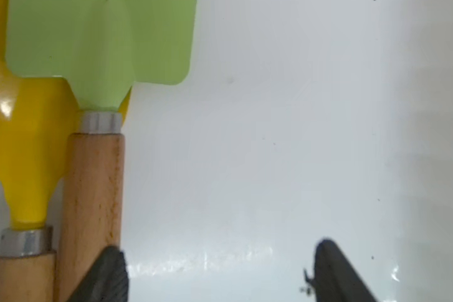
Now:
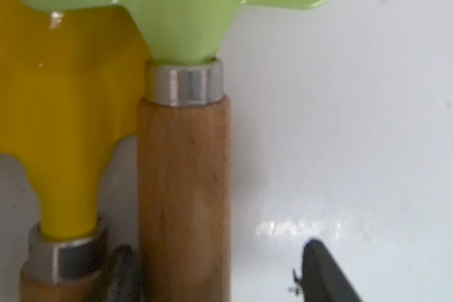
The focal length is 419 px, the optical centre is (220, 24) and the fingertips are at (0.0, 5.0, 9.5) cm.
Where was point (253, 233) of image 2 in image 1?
[143, 228]
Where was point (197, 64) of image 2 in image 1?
[105, 110]
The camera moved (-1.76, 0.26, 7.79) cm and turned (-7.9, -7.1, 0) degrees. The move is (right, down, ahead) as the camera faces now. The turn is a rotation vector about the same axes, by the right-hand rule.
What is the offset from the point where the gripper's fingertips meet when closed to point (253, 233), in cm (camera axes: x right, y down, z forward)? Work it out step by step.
Match in image 1: (143, 228)
Lens distortion: small
With the camera's turn undone = (143, 228) rotated by (7.9, 7.1, 0) degrees = (199, 158)
Disparity in y = 158 - 233 = -75 px
Pixels from centre = 158 - 24 = 134 px
Depth = (focal length * move down - pixels from centre * move ahead) / disparity = (419 * 0.26 - 134 * 7.79) / (-75) = (108.94 - 1043.86) / (-75) = -934.92 / (-75) = 12.5 cm
Right of the camera ~ 1.0 cm
Down from the camera ~ 5.8 cm
From the fingertips = (right, down, depth) - fingertips = (1.0, 5.8, 12.5) - (0.0, 5.0, 9.5) = (1.0, 0.8, 3.0) cm
Is that point where the fingertips would close? no
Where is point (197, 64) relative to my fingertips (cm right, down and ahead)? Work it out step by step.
Match in image 1: (105, 110)
Lens distortion: small
With the camera's turn undone = (105, 110) rotated by (7.9, 7.1, 0) degrees = (161, 50)
Disparity in x = 161 - 197 = -36 px
Pixels from centre = 161 - 220 = -59 px
Depth = (focal length * move right - pixels from centre * move ahead) / disparity = (419 * (-1.76) - (-59) * 7.79) / (-36) = (-737.44 - (-459.61)) / (-36) = -277.83 / (-36) = 7.7 cm
Right of the camera = (x - centre x) * depth / focal length = (197 - 220) * 7.7 / 419 = -0.4 cm
Down from the camera = (y - centre y) * depth / focal length = (64 - 24) * 7.7 / 419 = 0.7 cm
From the fingertips = (right, down, depth) - fingertips = (-0.4, 0.7, 7.7) - (0.0, 5.0, 9.5) = (-0.4, -4.3, -1.8) cm
Is that point where the fingertips would close? no
